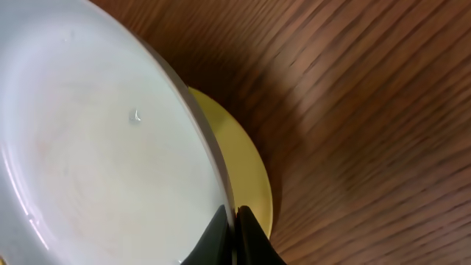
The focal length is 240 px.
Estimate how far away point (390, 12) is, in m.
0.13
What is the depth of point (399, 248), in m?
0.16
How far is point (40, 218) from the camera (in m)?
0.15
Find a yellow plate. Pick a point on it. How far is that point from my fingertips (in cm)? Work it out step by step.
Where the fingertips would meet: pixel (232, 219), depth ≈ 9.5 cm
Yellow plate: pixel (244, 163), depth ≈ 17.5 cm
Forward = object depth − fingertip depth = 17.5 − 9.5 = 8.0 cm
Right of the fingertips ≈ 0.8 cm
Down from the fingertips ≈ -1.2 cm
Straight-line distance = √(forward² + right² + down²) = √(8.0² + 0.8² + (-1.2)²) = 8.1 cm
